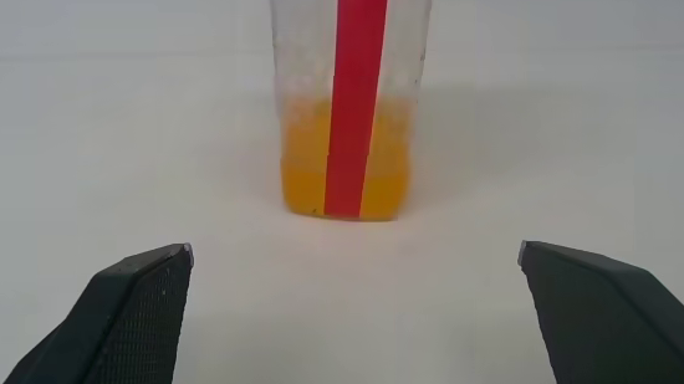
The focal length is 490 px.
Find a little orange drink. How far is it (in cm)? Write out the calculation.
Location: (346, 172)
Edges: (275, 68), (422, 68)
Apparent size = 422 - 275 = 147 px
Actual size ~ 4.4 cm
Depth = focal length * actual size / apparent size = 490 * 4.4 / 147 = 14.7 cm
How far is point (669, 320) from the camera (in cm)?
6.6
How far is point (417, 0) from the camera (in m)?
0.132
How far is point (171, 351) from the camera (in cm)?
8.8
